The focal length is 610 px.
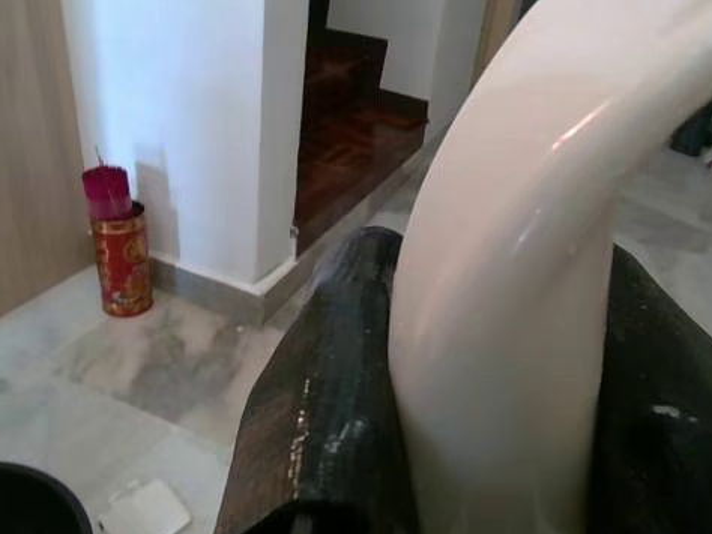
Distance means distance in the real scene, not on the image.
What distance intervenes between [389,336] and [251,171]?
1.07m

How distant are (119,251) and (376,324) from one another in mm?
1172

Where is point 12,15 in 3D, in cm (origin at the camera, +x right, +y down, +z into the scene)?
(-57.8, -42.5, 101.8)

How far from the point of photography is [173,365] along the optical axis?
1.14 meters

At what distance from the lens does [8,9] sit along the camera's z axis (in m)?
1.01

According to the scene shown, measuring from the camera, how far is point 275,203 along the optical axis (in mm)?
1176

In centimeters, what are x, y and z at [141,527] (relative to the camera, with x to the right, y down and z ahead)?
(-30.2, 36.8, 89.1)

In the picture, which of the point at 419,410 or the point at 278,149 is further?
the point at 278,149

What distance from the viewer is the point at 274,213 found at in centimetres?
118.4

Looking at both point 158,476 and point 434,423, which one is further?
point 158,476

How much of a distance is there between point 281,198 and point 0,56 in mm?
531

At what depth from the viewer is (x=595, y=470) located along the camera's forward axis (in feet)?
0.20

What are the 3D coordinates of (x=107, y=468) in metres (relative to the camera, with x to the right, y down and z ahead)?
(-0.376, 0.306, 0.954)

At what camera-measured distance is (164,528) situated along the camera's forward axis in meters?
0.89

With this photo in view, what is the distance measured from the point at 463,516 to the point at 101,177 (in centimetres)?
115.6

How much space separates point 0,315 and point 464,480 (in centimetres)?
132.5

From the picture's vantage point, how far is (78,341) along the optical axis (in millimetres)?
1164

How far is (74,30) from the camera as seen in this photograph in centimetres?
111.4

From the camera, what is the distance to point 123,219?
1.13 metres

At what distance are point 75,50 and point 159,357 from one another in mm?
599

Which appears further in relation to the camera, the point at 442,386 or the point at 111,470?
the point at 111,470
